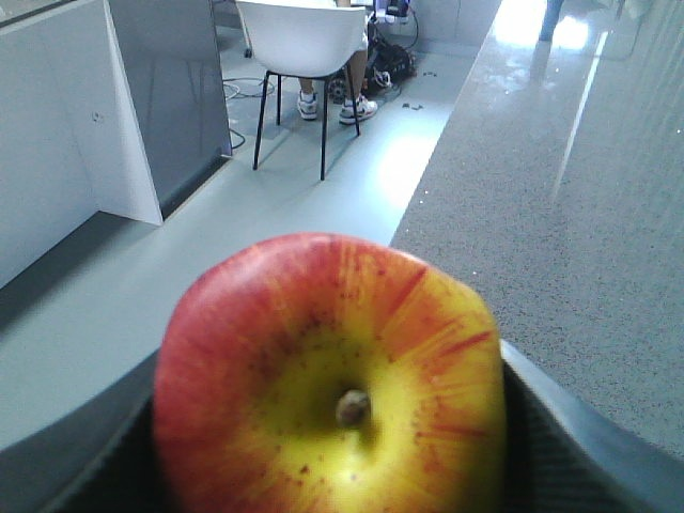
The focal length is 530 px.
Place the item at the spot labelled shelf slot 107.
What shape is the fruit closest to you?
Round
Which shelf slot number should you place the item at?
107
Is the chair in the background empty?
No, someone is sitting there
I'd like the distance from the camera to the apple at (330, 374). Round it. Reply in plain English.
Looks like 0.09 m.
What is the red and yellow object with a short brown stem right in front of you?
An apple
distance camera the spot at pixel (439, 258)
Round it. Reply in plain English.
Approximately 0.79 m.
